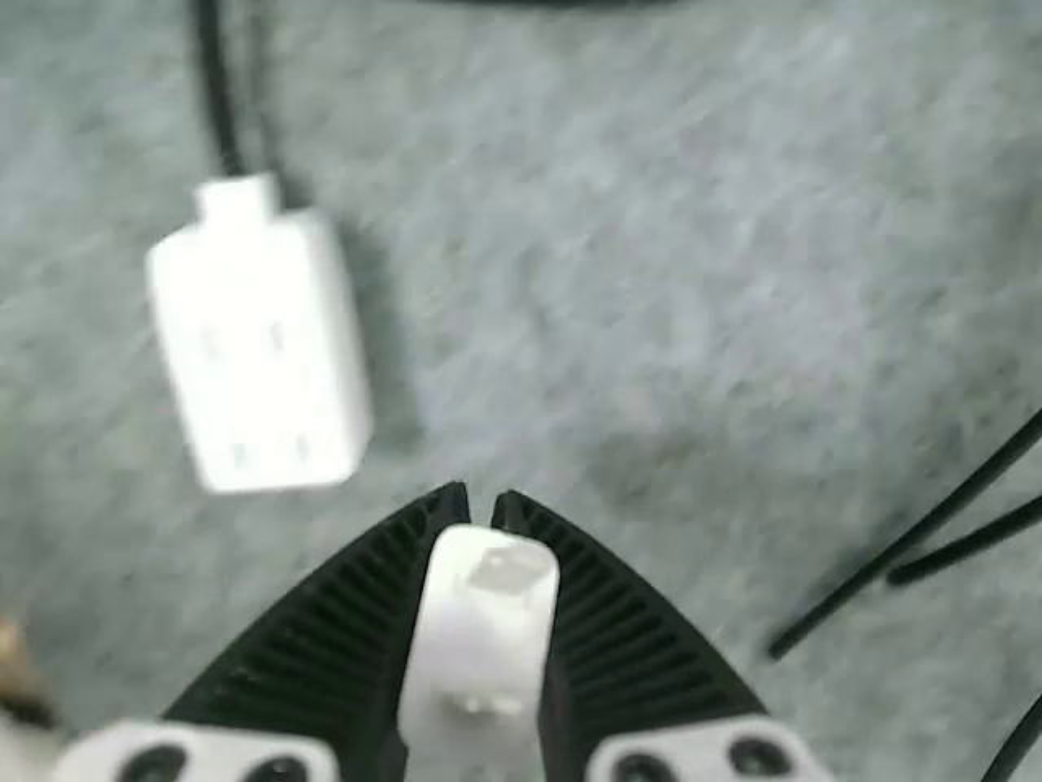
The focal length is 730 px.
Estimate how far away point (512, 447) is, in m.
0.163
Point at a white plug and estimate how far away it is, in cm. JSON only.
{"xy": [251, 285], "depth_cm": 12.7}
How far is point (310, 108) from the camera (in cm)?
13.5
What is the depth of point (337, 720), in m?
0.080
